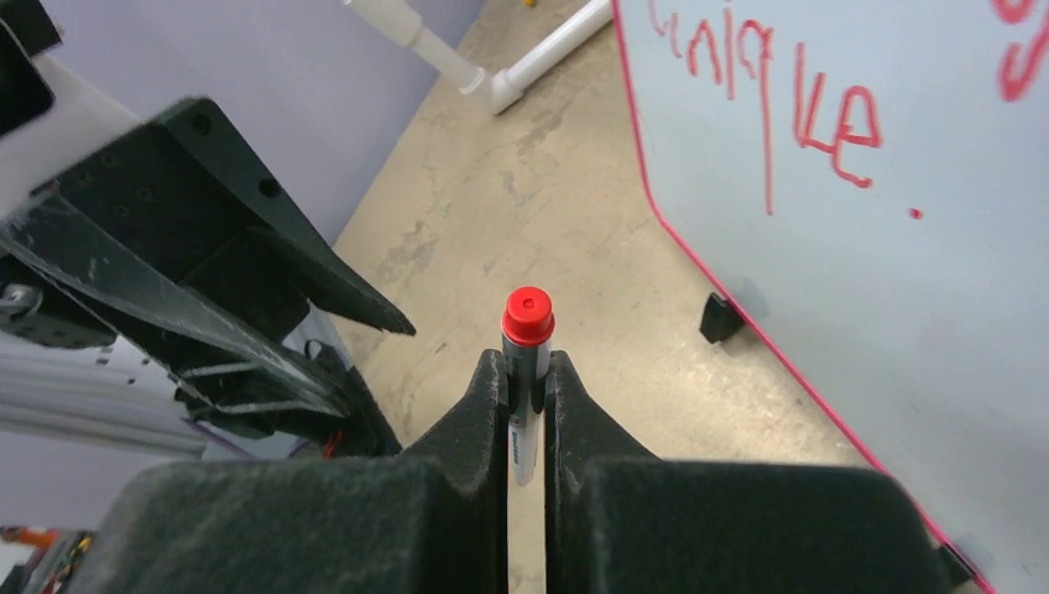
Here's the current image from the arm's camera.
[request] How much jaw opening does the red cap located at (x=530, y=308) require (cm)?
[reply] 1.0cm
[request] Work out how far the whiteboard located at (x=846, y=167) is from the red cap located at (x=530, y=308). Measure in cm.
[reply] 11.9cm
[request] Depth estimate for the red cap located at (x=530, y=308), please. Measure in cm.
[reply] 11.2cm
